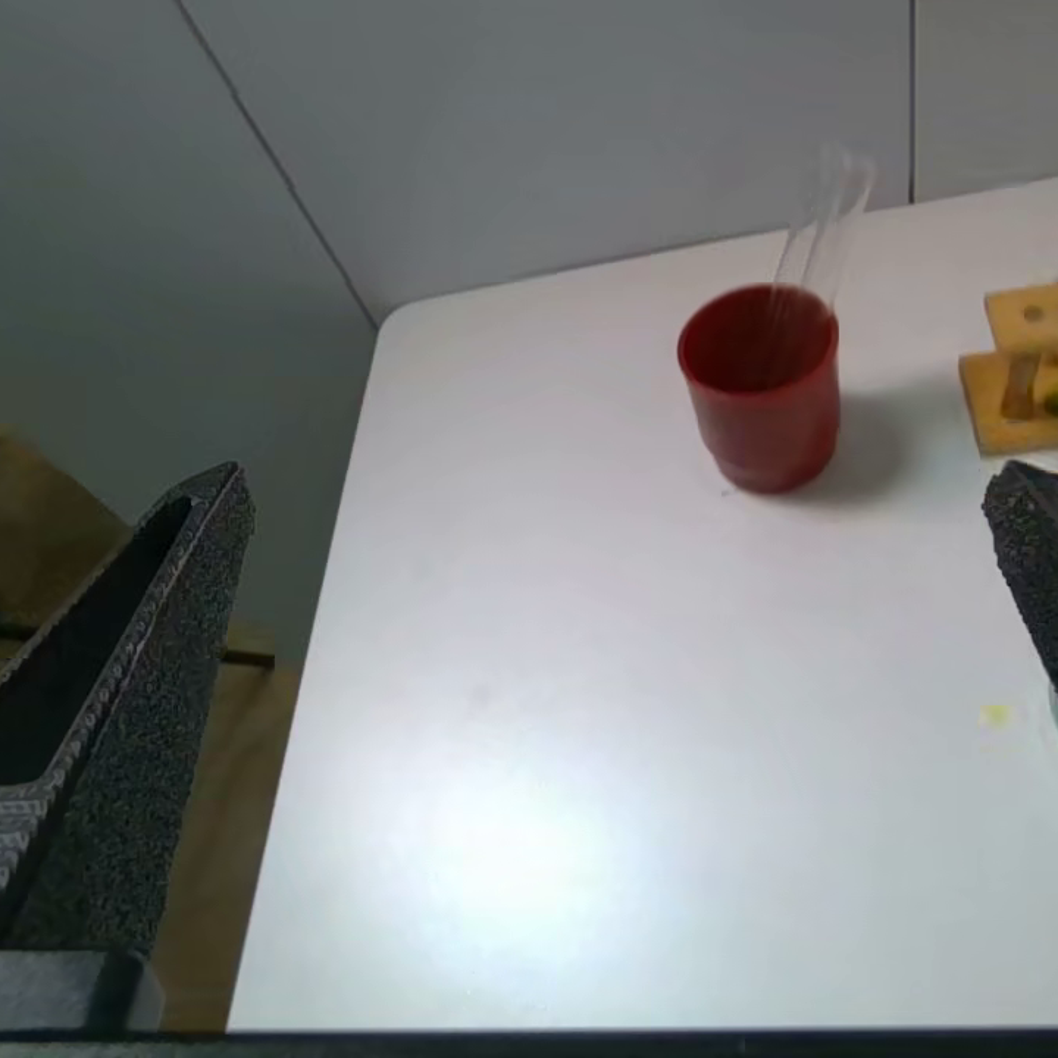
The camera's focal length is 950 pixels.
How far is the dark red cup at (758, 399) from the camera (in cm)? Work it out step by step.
Real span ≈ 11.1 cm
Opposite edges: (758, 285), (758, 491)
Apparent span = 491 - 285 = 206 px
Depth = focal length · real span / apparent span = 950 · 11.1 / 206 = 51.2 cm
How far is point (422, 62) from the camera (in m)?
0.570
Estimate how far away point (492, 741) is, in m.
0.501
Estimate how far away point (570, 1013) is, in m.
0.415
